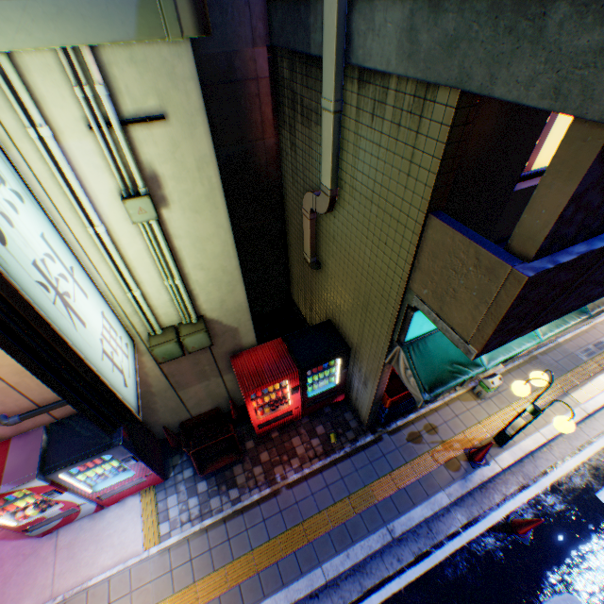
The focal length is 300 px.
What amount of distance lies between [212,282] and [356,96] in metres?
3.19

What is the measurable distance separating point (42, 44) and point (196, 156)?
1.44m

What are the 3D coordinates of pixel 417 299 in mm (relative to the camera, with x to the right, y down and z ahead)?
(1475, -30, 3854)

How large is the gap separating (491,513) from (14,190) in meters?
8.70

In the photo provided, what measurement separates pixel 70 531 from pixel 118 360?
4874 millimetres

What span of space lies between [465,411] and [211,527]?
19.9ft

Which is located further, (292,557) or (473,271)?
(292,557)

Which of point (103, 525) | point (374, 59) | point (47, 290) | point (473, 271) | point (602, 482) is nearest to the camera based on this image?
point (47, 290)

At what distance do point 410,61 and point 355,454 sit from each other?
674 centimetres

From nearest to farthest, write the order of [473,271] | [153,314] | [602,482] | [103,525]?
1. [473,271]
2. [153,314]
3. [103,525]
4. [602,482]

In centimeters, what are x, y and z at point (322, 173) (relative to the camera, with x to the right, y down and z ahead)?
(30, -191, 448)

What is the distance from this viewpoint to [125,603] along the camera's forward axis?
5066mm

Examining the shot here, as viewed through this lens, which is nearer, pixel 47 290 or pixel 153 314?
pixel 47 290

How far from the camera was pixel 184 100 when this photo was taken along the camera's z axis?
315 cm

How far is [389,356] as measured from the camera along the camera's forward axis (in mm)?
4996

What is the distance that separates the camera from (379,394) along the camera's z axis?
611cm

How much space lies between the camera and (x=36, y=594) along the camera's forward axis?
5.18m

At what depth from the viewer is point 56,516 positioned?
5516 mm

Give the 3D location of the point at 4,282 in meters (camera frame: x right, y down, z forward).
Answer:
(-2.01, -0.13, 2.04)

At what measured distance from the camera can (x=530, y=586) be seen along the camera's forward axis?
521cm

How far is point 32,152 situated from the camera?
2910 mm

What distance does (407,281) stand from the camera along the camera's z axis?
3889 mm

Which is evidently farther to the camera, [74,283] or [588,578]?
[588,578]
